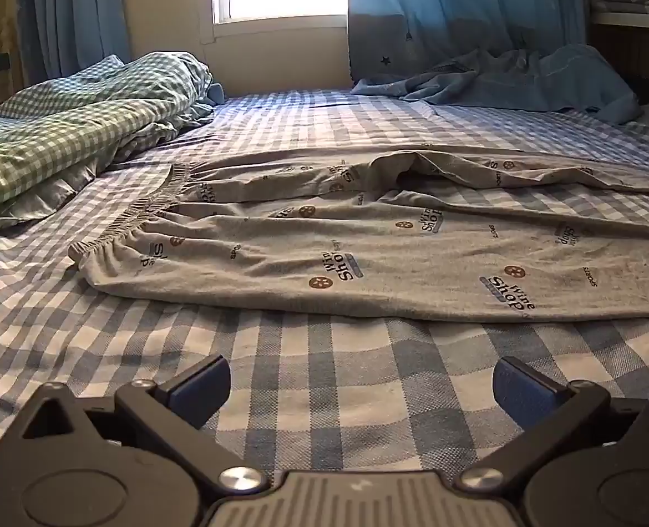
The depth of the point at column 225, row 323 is 26.1 cm.
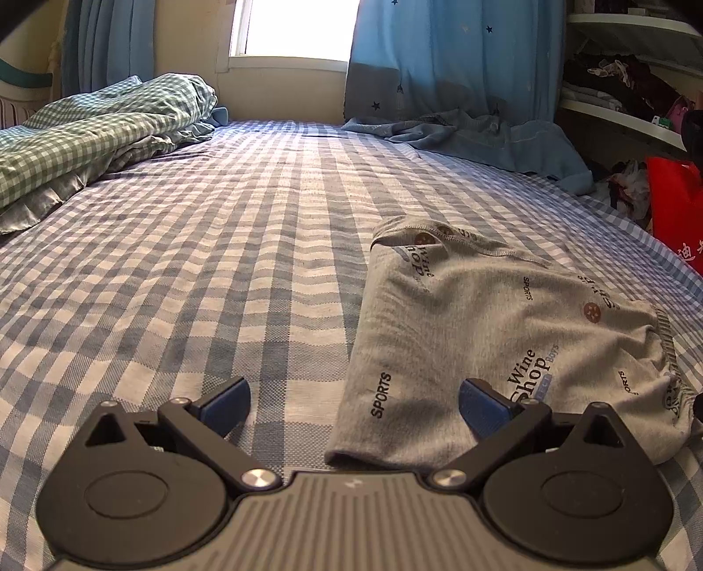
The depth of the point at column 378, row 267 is 21.2 cm.
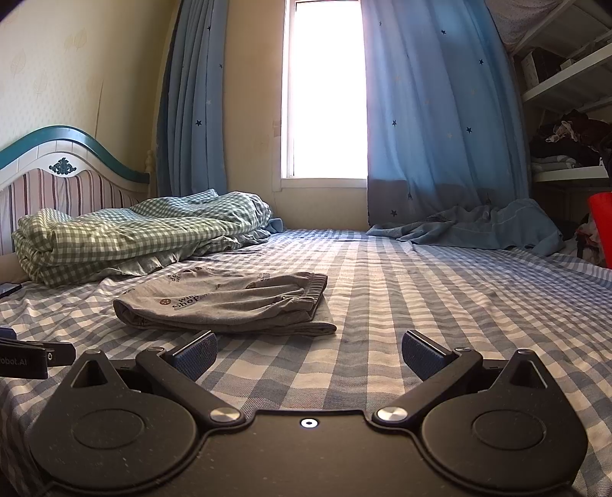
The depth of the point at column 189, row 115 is 136.5 cm.
